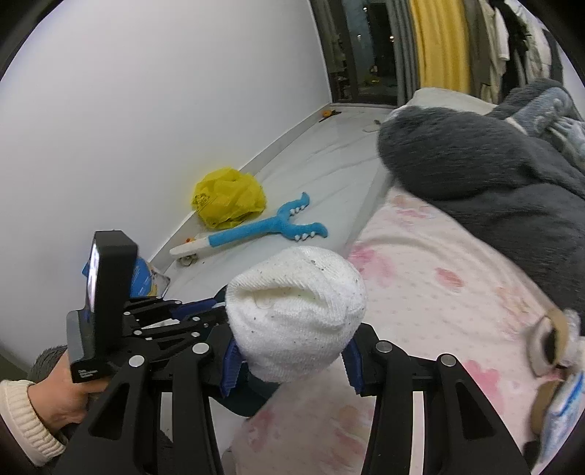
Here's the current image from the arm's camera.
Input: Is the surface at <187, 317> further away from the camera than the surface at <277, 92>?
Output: nope
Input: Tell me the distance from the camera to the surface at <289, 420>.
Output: 13.7 cm
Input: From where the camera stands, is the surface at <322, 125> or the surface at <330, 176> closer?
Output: the surface at <330, 176>
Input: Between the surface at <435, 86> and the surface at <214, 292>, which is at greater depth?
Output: the surface at <435, 86>
